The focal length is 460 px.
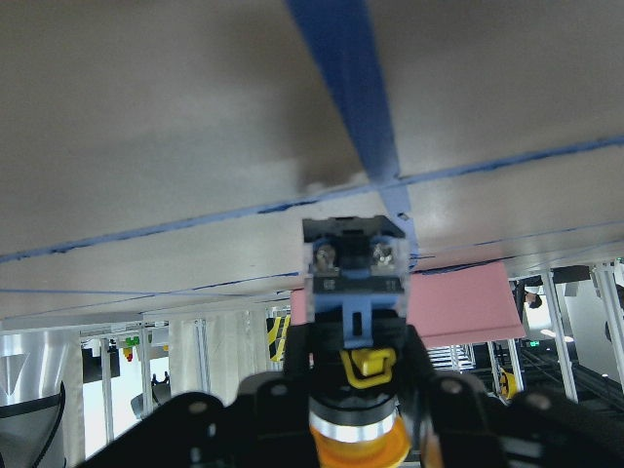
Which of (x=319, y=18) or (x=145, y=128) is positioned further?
(x=145, y=128)

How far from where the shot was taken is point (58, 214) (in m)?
0.133

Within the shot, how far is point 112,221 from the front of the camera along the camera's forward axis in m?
0.150

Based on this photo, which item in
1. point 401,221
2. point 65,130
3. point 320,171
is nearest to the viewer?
point 65,130

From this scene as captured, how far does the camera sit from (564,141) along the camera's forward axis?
0.129 meters

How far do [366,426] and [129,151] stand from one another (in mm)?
102

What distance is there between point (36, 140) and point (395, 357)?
10.6 cm

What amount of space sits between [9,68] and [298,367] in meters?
0.092

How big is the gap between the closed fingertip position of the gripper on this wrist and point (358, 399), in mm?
24

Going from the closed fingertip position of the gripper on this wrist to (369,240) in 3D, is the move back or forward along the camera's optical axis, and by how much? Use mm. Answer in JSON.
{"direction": "back", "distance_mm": 21}

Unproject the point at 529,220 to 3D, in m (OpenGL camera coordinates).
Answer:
(0.131, 0.007, -0.284)

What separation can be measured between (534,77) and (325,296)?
8.0 cm

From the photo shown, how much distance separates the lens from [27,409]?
0.572 meters

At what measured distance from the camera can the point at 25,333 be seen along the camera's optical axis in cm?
57.1

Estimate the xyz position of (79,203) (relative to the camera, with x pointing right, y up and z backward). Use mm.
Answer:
(-67, 8, -126)

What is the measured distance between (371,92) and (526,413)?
7.8 cm

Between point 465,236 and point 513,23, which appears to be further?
point 465,236

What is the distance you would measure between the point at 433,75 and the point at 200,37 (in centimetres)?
4.1

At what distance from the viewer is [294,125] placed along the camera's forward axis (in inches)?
3.69

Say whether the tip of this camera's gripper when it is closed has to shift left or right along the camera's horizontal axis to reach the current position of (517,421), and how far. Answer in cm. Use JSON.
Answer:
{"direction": "right", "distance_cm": 3.3}

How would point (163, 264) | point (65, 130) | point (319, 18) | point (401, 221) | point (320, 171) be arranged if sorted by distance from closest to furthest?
1. point (319, 18)
2. point (65, 130)
3. point (320, 171)
4. point (401, 221)
5. point (163, 264)

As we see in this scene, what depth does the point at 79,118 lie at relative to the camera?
0.079 metres

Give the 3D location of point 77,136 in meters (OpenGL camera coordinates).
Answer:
(-0.045, 0.018, -0.085)

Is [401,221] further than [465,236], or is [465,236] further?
[465,236]

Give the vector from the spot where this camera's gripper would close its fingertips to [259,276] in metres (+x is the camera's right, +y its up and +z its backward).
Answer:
(-0.065, 0.000, -0.244)

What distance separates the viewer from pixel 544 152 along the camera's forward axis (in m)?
0.138

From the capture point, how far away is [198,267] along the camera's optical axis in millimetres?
293
